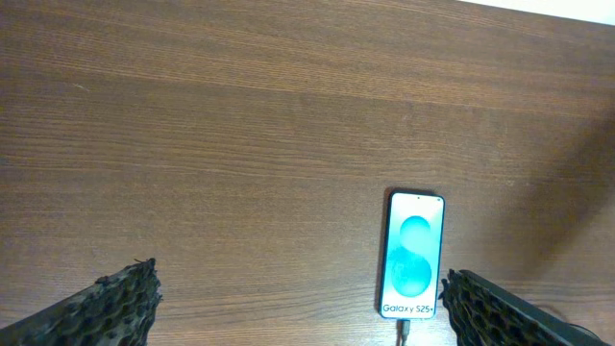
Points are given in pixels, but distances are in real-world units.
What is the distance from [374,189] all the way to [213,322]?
24.6 centimetres

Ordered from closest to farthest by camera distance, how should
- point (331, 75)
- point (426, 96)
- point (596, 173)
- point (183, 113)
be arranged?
point (183, 113) → point (331, 75) → point (426, 96) → point (596, 173)

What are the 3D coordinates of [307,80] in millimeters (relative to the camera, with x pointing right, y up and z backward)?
(0, 115, -383)

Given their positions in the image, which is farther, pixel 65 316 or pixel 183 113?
pixel 183 113

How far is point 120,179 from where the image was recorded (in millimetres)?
338

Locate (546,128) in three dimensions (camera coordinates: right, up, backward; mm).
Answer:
(349, 67, -453)

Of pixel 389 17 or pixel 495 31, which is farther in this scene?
pixel 495 31

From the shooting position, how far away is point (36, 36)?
32.6 centimetres

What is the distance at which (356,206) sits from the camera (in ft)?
1.282

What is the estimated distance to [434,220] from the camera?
401 mm

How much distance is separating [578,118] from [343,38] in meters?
0.381

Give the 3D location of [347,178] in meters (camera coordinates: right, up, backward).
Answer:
(0.049, -0.006, -0.390)

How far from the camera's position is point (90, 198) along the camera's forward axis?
332mm

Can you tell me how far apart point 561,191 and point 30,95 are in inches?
27.01

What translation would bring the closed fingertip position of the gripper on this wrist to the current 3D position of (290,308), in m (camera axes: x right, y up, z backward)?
(-0.020, -0.127, -0.276)

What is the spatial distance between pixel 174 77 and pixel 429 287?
0.401 meters

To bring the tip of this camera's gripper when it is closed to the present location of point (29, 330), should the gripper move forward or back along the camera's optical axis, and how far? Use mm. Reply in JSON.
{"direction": "back", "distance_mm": 40}

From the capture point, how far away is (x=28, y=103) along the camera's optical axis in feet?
1.059

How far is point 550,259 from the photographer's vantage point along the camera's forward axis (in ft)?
1.467

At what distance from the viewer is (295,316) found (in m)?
0.372

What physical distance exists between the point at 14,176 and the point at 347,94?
374mm

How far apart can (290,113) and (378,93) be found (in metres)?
0.117

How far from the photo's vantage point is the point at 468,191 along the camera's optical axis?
42.3cm

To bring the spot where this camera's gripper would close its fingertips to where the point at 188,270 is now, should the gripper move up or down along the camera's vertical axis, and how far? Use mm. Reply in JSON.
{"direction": "down", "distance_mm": 75}

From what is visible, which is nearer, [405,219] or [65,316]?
[65,316]

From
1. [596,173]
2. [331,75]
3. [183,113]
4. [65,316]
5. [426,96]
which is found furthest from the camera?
[596,173]

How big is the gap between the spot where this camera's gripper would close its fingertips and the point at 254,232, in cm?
27.9
